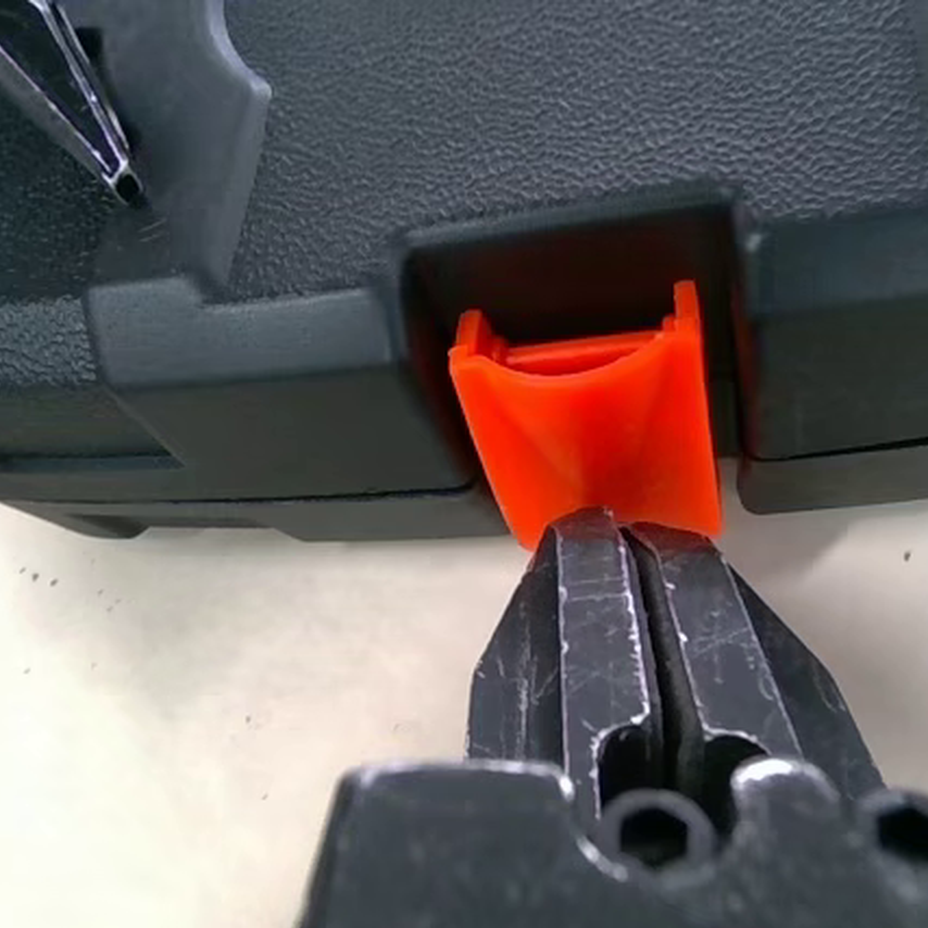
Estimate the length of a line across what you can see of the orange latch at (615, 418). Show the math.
Actual size ≈ 2.5 cm
Opposite edges: (473, 434), (706, 408)
Apparent size = √((706 − 473)² + (434 − 408)²) = 234 px
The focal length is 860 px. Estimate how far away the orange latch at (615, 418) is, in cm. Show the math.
Depth = focal length × actual size ÷ apparent size = 860 × 2.5 ÷ 234 = 9.2 cm
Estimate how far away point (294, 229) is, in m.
0.093
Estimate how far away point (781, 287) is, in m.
0.081
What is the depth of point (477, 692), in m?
0.069
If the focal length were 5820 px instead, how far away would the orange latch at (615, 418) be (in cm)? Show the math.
Depth = focal length × actual size ÷ apparent size = 5820 × 2.5 ÷ 234 = 62.2 cm
